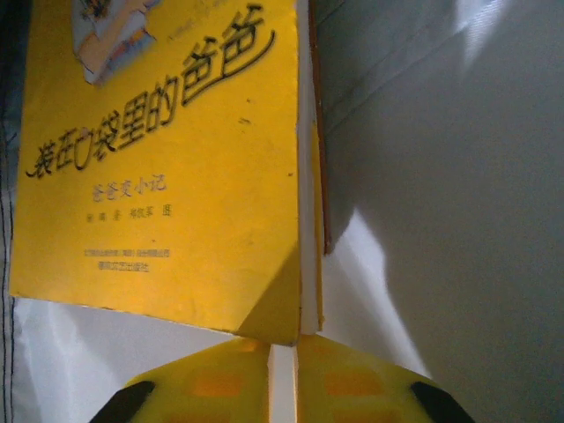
Tell me whether the jaws would still fall short of the yellow book at pixel (167, 176) once pushed 5.2 cm along their axis. Return a boolean.
Answer: false
left/right distance from the fingertips to the yellow book at pixel (167, 176)
Answer: left: 3.6 cm
in gripper frame, up/down to the yellow book at pixel (167, 176)?
Answer: up: 3.8 cm
